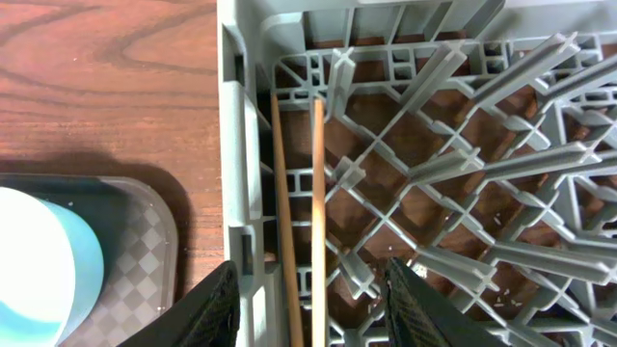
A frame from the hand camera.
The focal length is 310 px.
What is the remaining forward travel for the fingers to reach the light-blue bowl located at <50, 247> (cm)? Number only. 11
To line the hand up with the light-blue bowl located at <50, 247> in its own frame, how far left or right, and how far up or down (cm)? left: 19, down: 7
